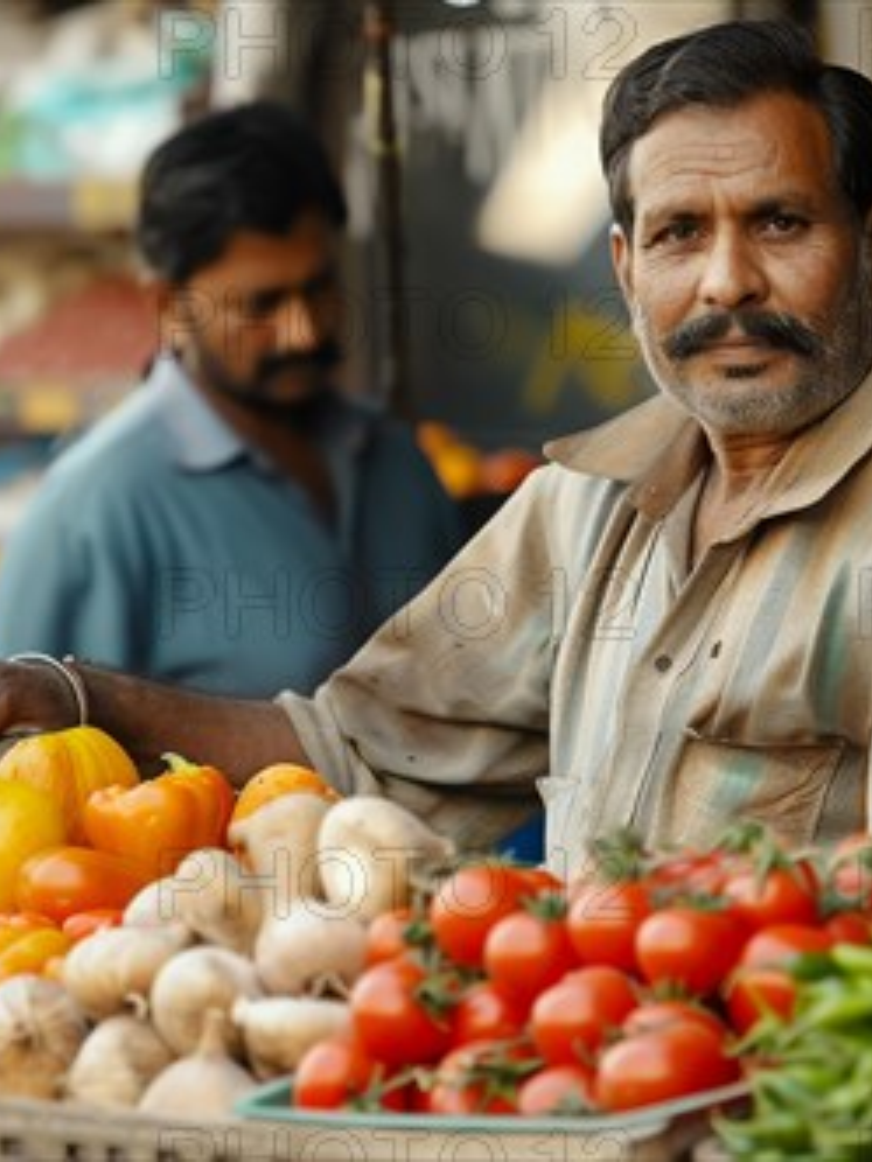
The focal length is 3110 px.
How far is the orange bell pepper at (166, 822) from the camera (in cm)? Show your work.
Edges: (84, 843), (232, 787)
Physical size ≈ 18.1 cm
Size in pixels = sqrt((232 - 84)^2 + (843 - 787)^2) = 158 px
Distance from the camera = focal length * physical size / size in pixels = 3110 * 18.1 / 158 = 356.3 cm
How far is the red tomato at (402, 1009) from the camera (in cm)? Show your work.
Edges: (398, 958), (398, 1068)
Physical size ≈ 9.6 cm
Size in pixels = 1068 - 958 = 110 px
Distance from the camera = focal length * physical size / size in pixels = 3110 * 9.6 / 110 = 271.4 cm
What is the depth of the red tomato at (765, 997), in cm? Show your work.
Edges: (725, 1000), (795, 1000)
Physical size ≈ 6.0 cm
Size in pixels = 795 - 725 = 70 px
Distance from the camera = focal length * physical size / size in pixels = 3110 * 6.0 / 70 = 266.6 cm
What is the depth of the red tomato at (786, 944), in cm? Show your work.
Edges: (739, 964), (829, 933)
Physical size ≈ 8.4 cm
Size in pixels = sqrt((829 - 739)^2 + (964 - 933)^2) = 95 px
Distance from the camera = focal length * physical size / size in pixels = 3110 * 8.4 / 95 = 275.0 cm
